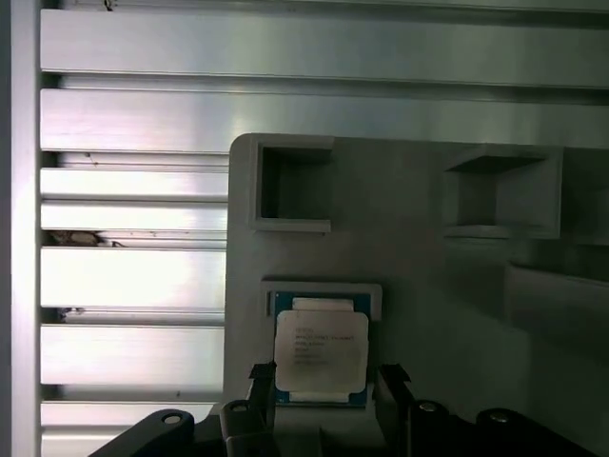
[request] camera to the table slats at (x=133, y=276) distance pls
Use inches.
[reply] 7.6 inches
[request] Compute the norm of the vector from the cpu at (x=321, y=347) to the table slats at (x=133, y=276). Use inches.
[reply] 4.0 inches
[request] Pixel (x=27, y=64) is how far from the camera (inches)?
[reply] 7.4 inches
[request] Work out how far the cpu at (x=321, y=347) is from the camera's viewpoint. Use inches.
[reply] 6.8 inches
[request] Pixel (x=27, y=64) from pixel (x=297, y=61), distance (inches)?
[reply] 5.4 inches
